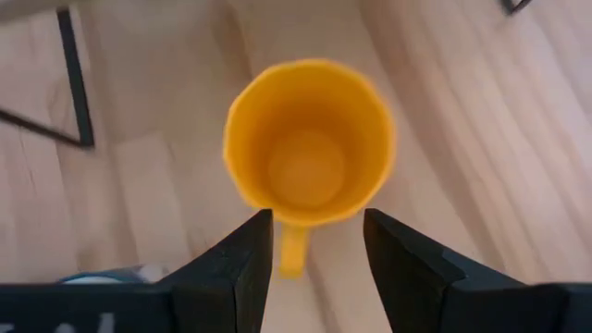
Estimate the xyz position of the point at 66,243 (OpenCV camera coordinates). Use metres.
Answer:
(-0.189, 0.063, 0.247)

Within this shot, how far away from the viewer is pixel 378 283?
93mm

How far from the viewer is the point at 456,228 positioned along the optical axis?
0.240 metres

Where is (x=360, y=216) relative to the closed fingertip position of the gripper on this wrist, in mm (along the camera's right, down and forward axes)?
(44, 21, 135)

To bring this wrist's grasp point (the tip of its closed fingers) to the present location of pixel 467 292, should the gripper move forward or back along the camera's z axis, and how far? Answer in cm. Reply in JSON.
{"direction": "back", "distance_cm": 5.5}

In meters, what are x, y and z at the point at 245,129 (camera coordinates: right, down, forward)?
(-0.029, -0.023, 0.182)

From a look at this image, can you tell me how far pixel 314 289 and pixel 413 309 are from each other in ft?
0.574

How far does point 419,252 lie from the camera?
7.1cm

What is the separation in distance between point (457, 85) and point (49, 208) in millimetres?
366

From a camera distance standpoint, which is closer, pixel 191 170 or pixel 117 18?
pixel 191 170

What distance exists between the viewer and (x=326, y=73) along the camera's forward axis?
16.4cm

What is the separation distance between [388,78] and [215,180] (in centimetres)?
17.5

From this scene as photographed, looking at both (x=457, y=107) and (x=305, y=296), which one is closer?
(x=305, y=296)

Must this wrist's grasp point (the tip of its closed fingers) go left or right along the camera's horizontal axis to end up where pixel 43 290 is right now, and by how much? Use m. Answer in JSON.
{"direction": "left", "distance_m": 0.040}

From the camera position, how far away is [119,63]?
0.273 m

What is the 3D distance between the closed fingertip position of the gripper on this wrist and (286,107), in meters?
0.111

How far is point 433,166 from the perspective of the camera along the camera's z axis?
248 mm

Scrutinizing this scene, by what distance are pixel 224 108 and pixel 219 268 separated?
0.712 ft

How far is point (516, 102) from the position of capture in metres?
0.255

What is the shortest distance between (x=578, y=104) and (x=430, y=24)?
0.142m

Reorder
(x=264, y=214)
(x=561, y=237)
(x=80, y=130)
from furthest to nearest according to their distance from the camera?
(x=80, y=130) → (x=561, y=237) → (x=264, y=214)

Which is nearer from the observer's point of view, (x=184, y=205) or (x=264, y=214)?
(x=264, y=214)

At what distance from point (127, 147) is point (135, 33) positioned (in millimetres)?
109

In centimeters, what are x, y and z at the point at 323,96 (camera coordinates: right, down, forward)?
(1.9, -4.5, 19.0)

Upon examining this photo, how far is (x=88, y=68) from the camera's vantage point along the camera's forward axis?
273mm

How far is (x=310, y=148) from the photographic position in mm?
249

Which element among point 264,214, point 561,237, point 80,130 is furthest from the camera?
point 80,130
